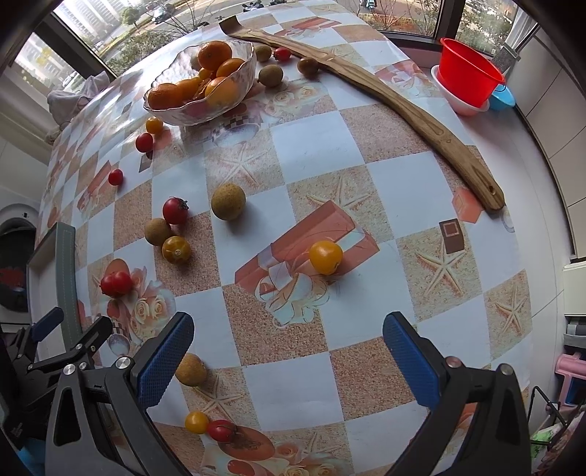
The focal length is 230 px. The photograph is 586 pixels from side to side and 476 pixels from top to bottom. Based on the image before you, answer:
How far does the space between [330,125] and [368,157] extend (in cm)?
4.5

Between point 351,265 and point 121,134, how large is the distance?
35.1 centimetres

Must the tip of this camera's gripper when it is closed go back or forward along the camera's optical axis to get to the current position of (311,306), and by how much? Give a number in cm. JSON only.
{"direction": "forward", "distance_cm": 2.2}

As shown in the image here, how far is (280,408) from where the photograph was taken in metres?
0.141

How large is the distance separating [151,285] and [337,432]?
0.201 metres

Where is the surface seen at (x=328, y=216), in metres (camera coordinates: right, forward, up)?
(0.030, 0.160, 0.024)

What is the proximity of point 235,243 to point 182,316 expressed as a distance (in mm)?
80

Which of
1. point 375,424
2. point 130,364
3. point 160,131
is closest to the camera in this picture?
point 130,364

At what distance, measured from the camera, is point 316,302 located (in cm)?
15.1

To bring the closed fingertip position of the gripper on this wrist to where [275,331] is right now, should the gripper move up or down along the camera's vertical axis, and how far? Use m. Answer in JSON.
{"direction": "down", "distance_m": 0.021}

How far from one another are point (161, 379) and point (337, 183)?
164mm

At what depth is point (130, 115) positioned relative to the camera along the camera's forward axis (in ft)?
0.776

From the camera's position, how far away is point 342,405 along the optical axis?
13.4 cm

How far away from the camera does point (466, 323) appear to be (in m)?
0.126

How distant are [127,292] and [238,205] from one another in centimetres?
14.6

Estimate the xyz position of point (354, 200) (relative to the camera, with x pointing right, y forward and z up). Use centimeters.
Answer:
(5.0, 15.9, 3.7)

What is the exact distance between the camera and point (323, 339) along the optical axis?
14.6cm

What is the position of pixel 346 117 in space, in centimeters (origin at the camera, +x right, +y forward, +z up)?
(5.3, 17.2, 11.9)

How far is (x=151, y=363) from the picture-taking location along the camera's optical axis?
6.5cm

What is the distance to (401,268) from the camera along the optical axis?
144 millimetres

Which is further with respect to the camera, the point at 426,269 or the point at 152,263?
the point at 152,263

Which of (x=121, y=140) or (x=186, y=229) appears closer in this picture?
(x=186, y=229)

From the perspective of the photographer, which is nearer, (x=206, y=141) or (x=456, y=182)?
(x=456, y=182)

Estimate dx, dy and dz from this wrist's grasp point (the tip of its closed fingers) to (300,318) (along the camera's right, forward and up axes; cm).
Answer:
(0.8, 2.2, -1.1)

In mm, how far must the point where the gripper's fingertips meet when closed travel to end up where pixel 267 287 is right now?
34

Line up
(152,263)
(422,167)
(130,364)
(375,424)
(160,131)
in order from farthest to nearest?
(160,131)
(152,263)
(422,167)
(375,424)
(130,364)

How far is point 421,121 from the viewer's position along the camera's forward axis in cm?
14.7
